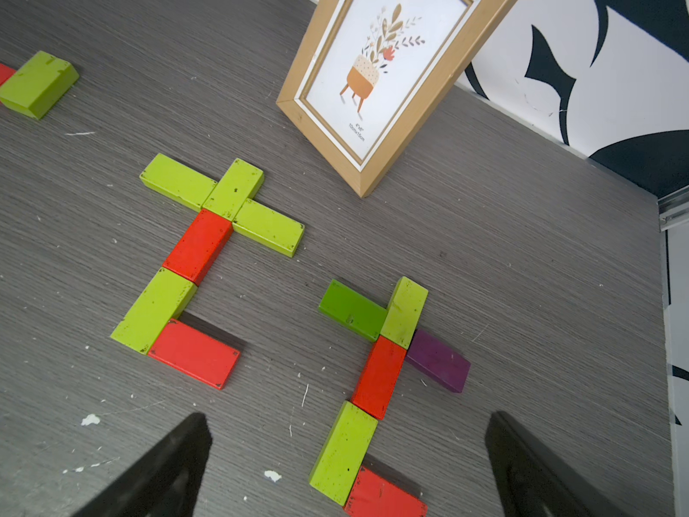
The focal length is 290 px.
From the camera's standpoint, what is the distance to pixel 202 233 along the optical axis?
0.840 feet

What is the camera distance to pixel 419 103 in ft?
0.797

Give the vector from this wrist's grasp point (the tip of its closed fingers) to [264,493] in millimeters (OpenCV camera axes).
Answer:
(-63, 112, 121)

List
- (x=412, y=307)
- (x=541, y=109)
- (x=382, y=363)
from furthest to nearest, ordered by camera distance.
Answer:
(x=541, y=109), (x=412, y=307), (x=382, y=363)

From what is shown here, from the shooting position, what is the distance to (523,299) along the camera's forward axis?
31.1cm

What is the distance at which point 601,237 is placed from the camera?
36.7 cm

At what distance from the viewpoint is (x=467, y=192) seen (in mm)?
349

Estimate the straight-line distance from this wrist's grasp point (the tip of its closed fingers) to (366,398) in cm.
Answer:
15.3

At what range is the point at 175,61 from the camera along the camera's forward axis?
0.343 metres

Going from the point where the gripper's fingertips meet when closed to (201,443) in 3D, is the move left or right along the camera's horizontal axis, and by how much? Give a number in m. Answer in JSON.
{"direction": "left", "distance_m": 0.048}

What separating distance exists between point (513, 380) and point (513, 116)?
14.50 inches

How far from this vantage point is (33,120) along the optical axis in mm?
290

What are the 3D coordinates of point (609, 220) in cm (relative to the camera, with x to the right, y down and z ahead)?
(36.0, -4.8, 38.0)

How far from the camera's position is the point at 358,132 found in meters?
0.286

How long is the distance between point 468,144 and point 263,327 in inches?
13.01

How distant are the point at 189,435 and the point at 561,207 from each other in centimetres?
45.2

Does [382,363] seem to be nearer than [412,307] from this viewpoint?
Yes

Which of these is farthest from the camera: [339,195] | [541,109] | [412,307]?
[541,109]

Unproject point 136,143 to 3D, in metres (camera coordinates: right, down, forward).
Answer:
(-0.209, -0.108, 0.299)

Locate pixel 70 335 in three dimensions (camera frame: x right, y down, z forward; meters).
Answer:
(-0.214, 0.057, 0.233)

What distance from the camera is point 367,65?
263 millimetres

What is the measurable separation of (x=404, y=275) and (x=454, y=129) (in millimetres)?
214

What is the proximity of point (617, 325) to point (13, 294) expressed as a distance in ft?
1.924

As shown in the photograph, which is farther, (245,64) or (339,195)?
(245,64)

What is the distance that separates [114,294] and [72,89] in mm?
219

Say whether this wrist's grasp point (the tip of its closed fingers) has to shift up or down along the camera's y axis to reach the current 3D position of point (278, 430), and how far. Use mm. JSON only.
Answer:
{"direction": "down", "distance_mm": 76}
